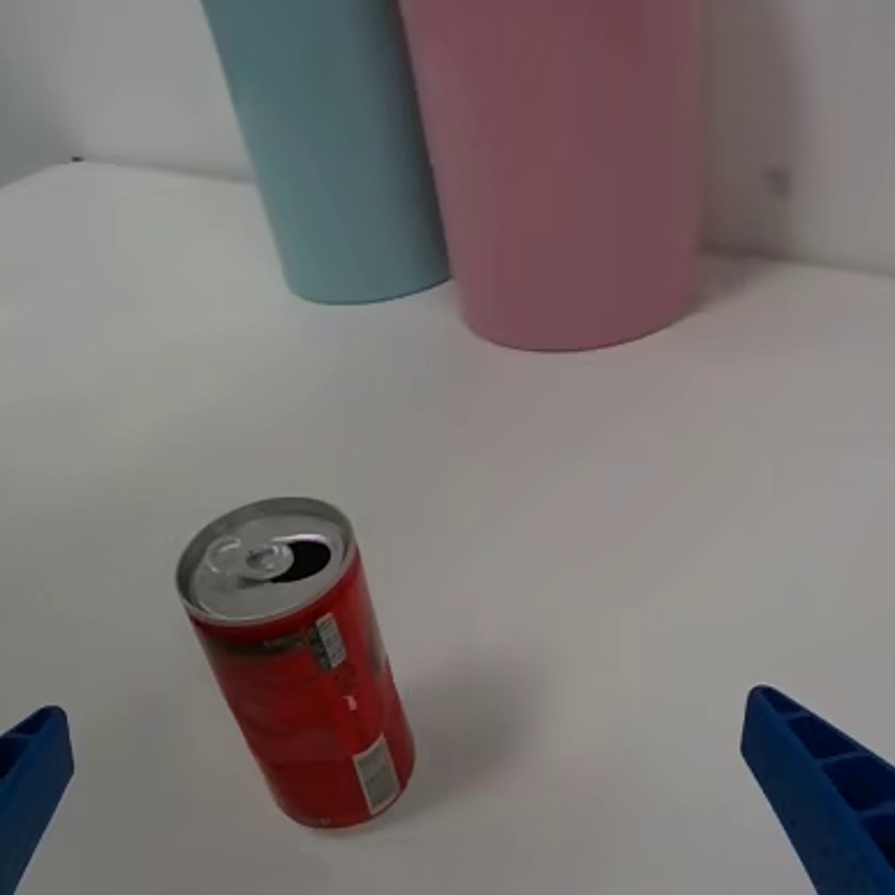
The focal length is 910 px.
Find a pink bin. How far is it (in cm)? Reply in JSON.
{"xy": [556, 68], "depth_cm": 43.0}
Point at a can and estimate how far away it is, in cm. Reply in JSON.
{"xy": [283, 611], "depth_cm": 24.0}
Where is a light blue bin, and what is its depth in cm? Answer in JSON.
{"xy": [313, 56], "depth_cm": 52.6}
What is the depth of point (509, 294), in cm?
51.6
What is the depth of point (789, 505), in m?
0.384
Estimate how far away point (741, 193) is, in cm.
56.4
